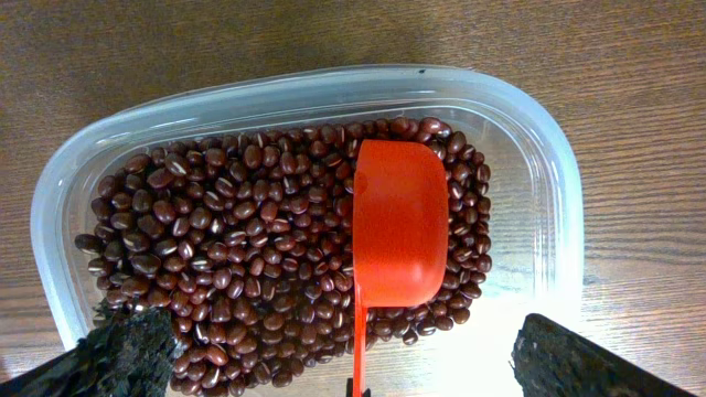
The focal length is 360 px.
[request] Check whether the end effector's approach axis comes within 0.019 m of the orange scoop at (400,197).
(a) No
(b) Yes
[reply] a
[request] By how much should the gripper move forward to bring its tips level with the orange scoop at (400,197)?
(a) 0.013 m
(b) 0.044 m
(c) 0.024 m
(d) 0.081 m
[reply] c
